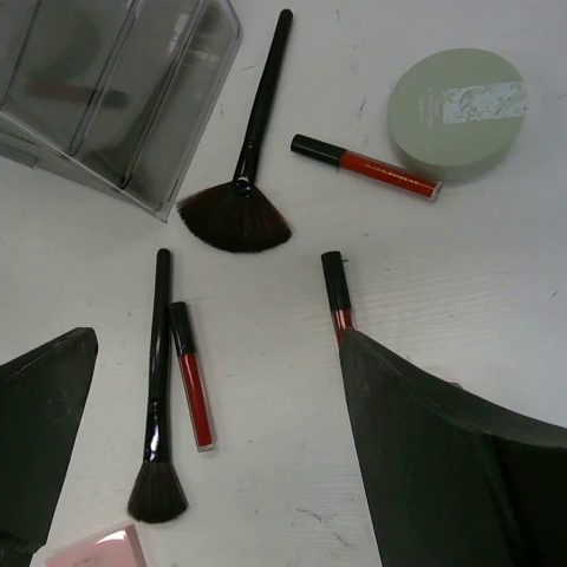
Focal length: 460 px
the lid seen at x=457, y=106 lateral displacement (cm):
14 to the right
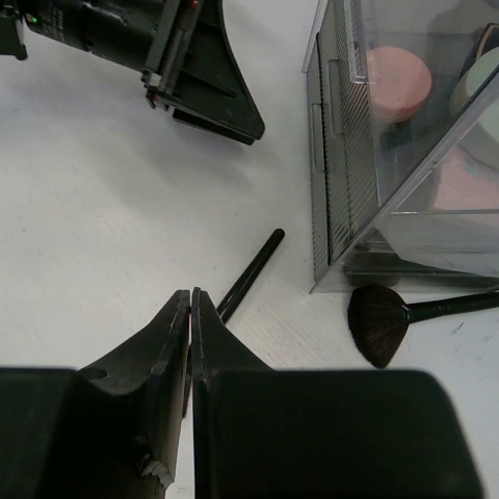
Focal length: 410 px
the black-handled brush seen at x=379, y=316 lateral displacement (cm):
15 to the right
